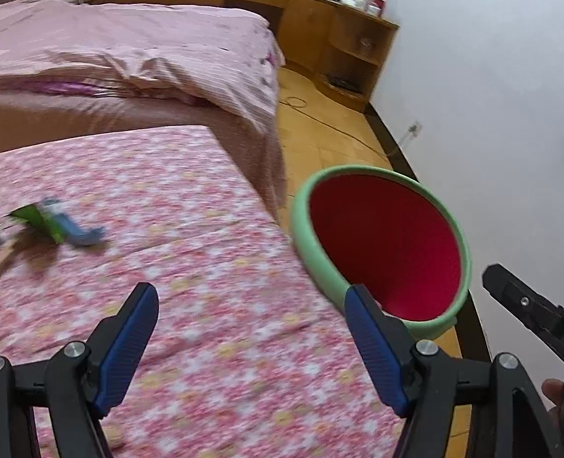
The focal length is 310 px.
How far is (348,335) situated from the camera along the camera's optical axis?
0.248 meters

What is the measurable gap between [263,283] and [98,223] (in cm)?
16.8

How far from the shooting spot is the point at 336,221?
1.454ft

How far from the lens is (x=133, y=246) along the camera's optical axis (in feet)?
0.817

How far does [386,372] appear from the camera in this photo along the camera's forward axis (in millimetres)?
78

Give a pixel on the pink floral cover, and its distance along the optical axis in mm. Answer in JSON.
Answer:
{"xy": [208, 374], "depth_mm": 195}

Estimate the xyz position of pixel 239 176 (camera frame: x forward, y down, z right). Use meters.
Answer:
(0.364, -0.063, -0.051)

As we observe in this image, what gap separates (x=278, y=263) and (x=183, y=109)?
555 millimetres

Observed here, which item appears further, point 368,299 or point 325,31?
point 325,31

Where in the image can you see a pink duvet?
[85,47]

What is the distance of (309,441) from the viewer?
17.6 centimetres

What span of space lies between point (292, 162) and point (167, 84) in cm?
91.1

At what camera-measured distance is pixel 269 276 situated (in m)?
0.270

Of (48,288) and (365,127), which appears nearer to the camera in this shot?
(48,288)

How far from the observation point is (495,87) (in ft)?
3.049

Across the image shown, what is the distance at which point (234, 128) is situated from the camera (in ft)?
2.285

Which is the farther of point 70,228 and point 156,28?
point 156,28

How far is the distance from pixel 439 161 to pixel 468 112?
29.1 cm

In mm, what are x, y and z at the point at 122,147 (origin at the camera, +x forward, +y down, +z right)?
(341, -102, -202)
